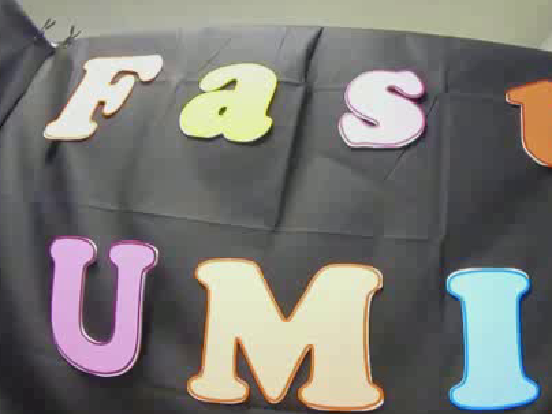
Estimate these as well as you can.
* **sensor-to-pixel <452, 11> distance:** 201.0 centimeters
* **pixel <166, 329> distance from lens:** 78.4 centimeters
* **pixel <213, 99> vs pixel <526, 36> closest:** pixel <213, 99>
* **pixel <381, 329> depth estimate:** 73.6 centimeters
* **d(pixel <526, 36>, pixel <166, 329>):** 244.2 centimeters
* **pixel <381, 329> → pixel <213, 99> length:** 64.9 centimeters
